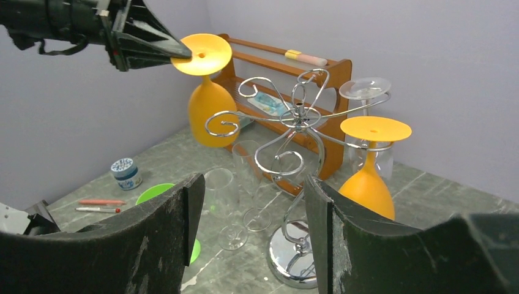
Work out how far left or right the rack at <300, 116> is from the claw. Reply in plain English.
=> The TCP must translate sideways to align with the rack at <300, 116>, by 0.053 meters to the right.
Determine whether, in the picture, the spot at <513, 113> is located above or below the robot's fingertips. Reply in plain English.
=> In the picture, the spot at <513, 113> is above the robot's fingertips.
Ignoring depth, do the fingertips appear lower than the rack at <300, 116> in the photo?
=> Yes.
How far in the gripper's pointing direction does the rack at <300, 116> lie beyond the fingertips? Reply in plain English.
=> Along where the gripper points, the separation between its tips and the rack at <300, 116> is 0.179 meters.
